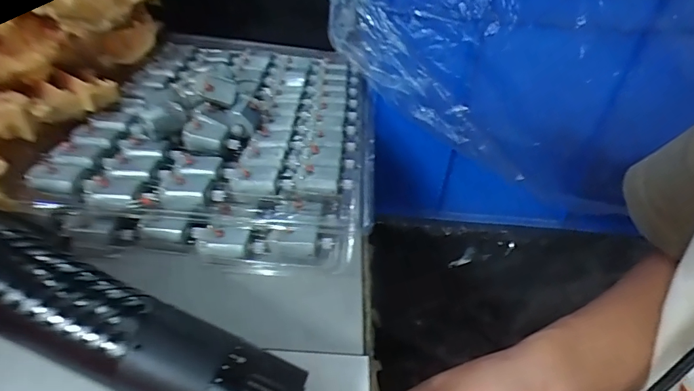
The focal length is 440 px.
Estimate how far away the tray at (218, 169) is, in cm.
32.3
